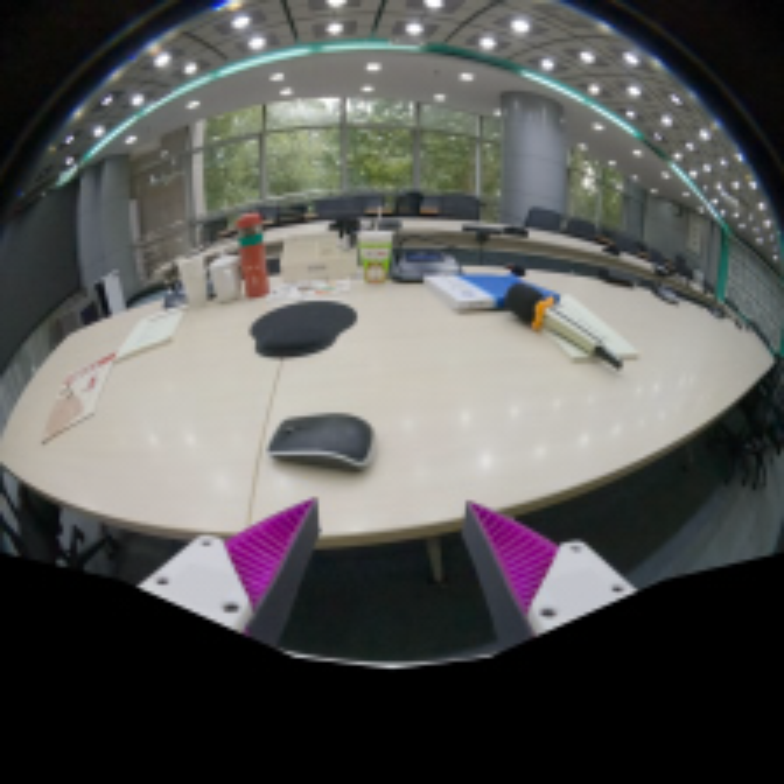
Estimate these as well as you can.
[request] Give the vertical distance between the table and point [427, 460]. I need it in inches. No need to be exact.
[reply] 0 in
